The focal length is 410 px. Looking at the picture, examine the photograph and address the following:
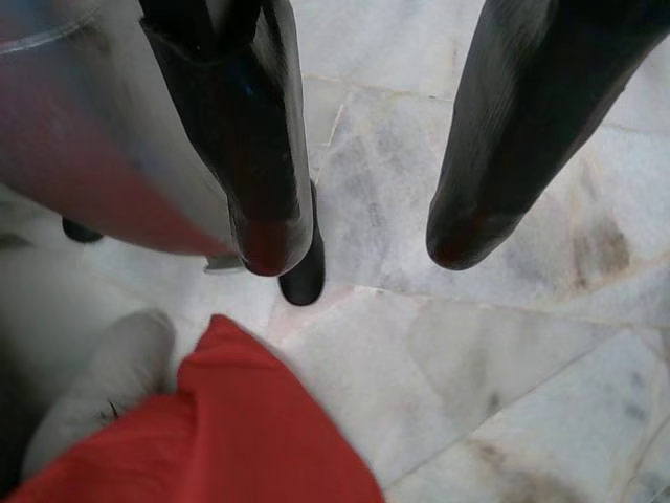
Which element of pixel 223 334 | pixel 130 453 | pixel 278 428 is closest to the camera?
pixel 130 453

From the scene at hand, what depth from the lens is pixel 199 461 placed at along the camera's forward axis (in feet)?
1.172

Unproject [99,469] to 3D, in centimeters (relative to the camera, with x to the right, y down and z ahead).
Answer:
(-19.0, 17.1, 32.7)

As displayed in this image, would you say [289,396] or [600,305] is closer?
[289,396]

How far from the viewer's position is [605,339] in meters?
0.634

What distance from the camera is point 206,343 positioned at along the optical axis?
22.01 inches

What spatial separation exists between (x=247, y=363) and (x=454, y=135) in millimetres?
497

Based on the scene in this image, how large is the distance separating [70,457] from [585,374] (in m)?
0.670

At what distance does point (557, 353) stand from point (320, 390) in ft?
1.200

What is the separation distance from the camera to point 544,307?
24.81 inches

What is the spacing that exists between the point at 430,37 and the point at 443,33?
0.022 m

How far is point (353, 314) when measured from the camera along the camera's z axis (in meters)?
0.612

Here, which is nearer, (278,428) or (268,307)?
(278,428)

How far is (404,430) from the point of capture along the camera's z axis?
0.609m

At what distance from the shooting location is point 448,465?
61.1 cm

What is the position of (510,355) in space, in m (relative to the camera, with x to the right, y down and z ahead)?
(0.263, 0.151, 0.624)

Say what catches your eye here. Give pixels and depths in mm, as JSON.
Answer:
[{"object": "red pillow", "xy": [242, 440], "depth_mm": 411}]

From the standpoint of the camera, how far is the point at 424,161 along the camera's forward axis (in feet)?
2.051
